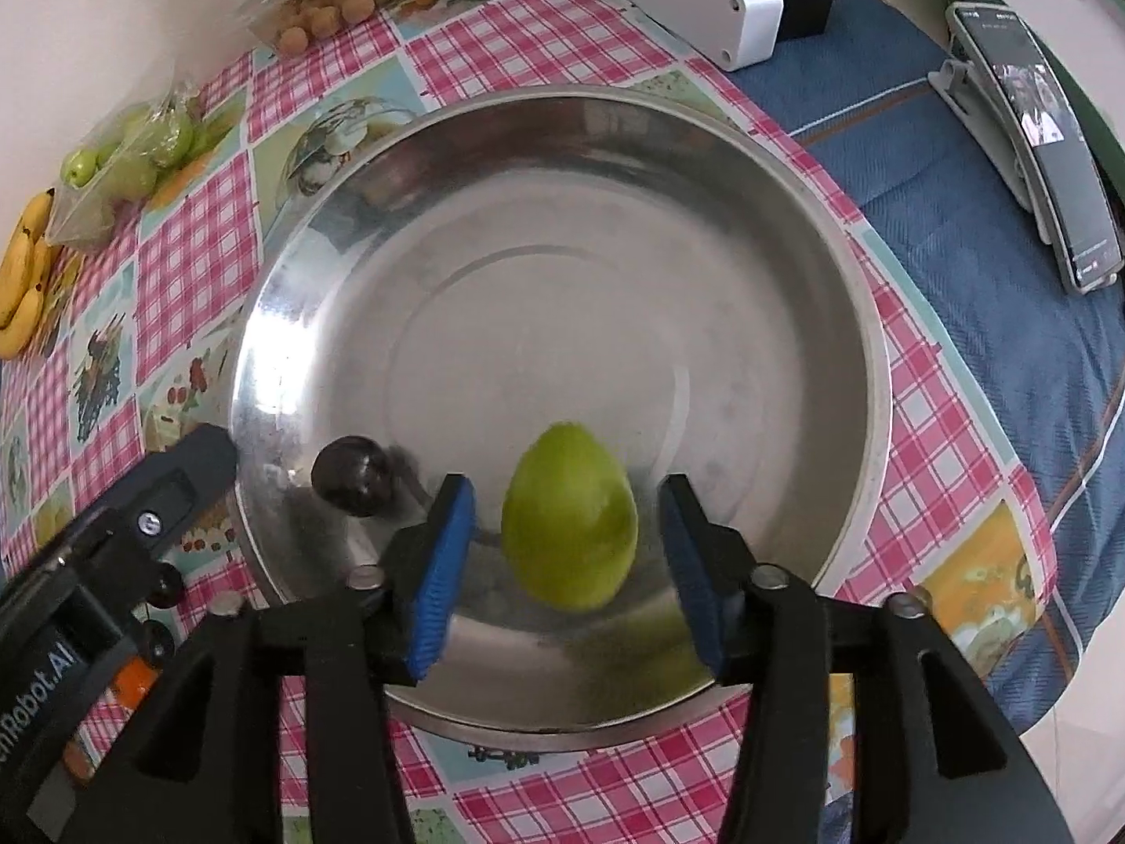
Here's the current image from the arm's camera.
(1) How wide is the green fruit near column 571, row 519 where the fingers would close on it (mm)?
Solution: I'd estimate 37mm.
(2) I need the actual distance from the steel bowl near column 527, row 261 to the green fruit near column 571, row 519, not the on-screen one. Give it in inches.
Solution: It's about 4.2in.
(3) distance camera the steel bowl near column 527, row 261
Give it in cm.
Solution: About 18.5cm.
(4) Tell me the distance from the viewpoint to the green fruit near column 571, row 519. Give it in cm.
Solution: Roughly 11.7cm from the viewpoint.
